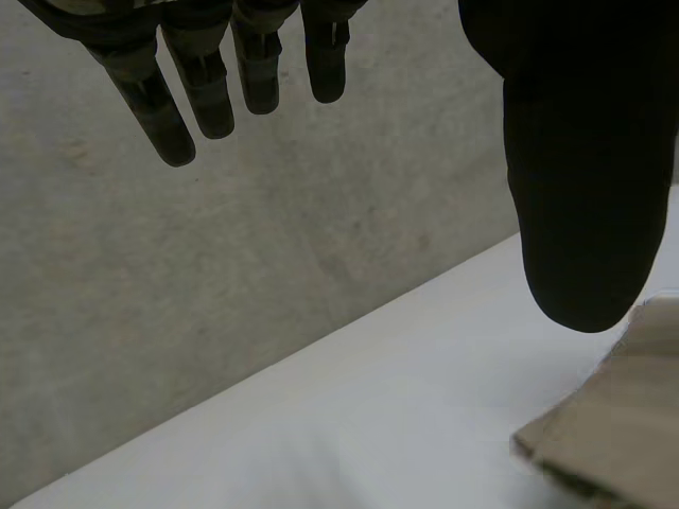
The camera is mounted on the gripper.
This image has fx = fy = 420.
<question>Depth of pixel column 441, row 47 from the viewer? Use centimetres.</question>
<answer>about 77.0 centimetres</answer>
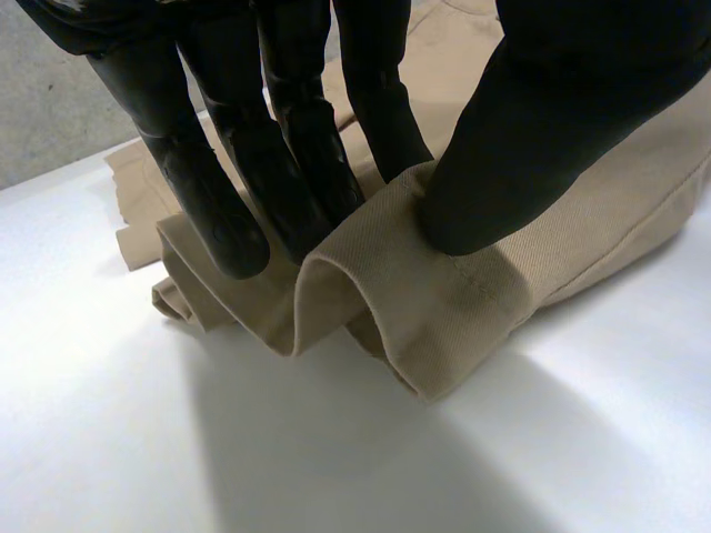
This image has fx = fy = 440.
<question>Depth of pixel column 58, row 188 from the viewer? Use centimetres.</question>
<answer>about 57.1 centimetres</answer>
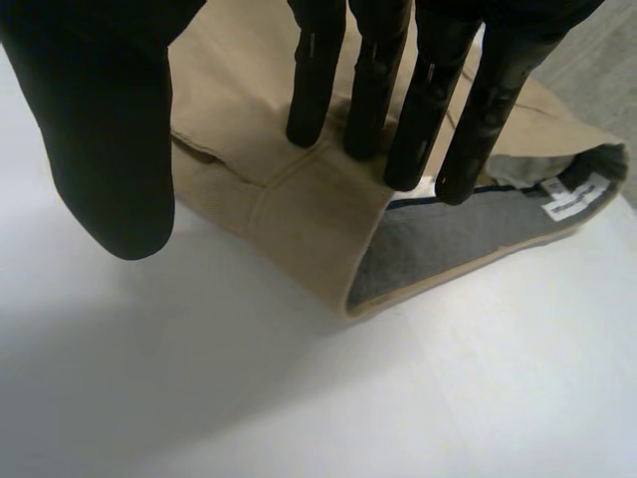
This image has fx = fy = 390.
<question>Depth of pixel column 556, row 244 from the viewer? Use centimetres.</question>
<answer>about 43.2 centimetres</answer>
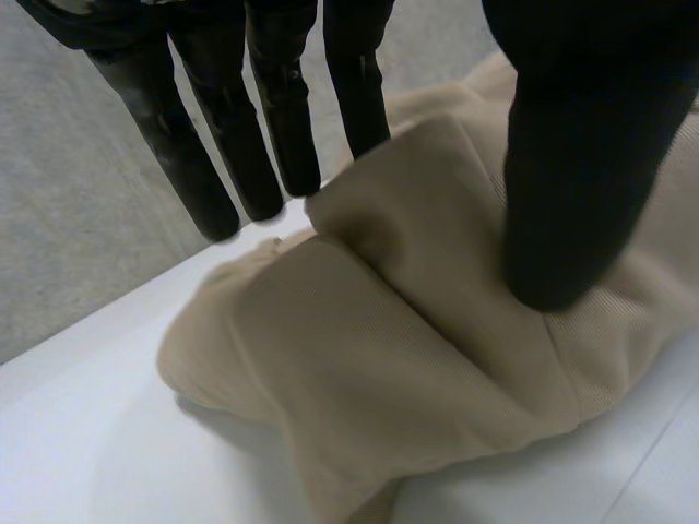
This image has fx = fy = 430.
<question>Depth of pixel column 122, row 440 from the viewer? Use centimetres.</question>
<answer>about 30.8 centimetres</answer>
